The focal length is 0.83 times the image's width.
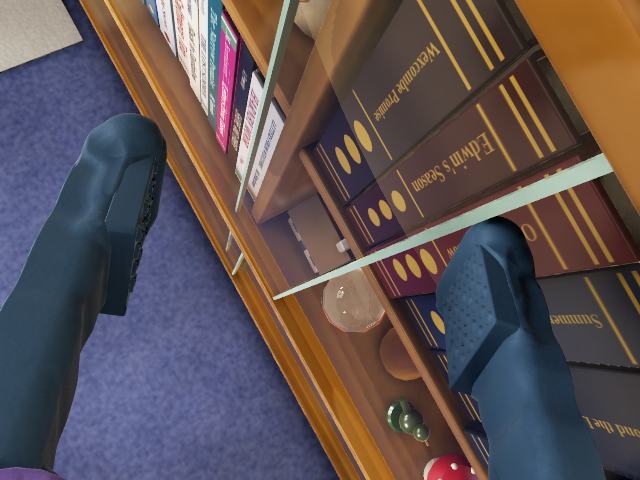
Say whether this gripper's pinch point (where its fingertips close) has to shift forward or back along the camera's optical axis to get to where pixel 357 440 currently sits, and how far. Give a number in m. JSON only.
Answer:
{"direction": "forward", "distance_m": 0.400}

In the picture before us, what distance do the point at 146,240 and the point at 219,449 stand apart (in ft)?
1.108

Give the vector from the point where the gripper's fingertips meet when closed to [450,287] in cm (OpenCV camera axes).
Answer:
(3.5, 1.7, 0.1)

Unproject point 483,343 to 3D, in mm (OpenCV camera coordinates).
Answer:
(33, 21, 108)

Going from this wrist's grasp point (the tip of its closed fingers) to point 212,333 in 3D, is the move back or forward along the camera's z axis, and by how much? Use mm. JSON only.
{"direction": "forward", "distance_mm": 699}

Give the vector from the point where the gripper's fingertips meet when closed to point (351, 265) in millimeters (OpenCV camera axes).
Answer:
(16, 17, 108)

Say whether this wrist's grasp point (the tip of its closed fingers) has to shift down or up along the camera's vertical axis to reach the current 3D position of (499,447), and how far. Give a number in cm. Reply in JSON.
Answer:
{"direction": "down", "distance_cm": 4.2}

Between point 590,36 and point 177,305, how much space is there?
2.653ft

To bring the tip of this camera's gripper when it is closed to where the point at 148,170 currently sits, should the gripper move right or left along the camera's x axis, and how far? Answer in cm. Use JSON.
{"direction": "left", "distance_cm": 3.4}

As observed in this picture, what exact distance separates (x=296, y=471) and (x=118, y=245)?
815mm

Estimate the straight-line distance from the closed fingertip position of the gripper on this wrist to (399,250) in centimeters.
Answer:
5.8

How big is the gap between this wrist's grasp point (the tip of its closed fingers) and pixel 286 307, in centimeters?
41.4

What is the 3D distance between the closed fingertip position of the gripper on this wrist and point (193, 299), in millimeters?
734

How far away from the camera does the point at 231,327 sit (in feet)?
2.762

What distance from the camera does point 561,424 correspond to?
0.089 m

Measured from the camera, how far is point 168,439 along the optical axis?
79.8 cm

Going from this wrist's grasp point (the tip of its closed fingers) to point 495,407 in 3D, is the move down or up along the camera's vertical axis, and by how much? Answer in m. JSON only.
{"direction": "down", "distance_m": 0.037}

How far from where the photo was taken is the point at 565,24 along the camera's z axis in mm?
78

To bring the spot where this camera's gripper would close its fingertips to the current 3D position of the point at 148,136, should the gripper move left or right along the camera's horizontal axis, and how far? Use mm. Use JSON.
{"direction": "left", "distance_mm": 35}

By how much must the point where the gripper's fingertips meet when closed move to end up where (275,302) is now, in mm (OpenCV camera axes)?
(-43, 68, 405)
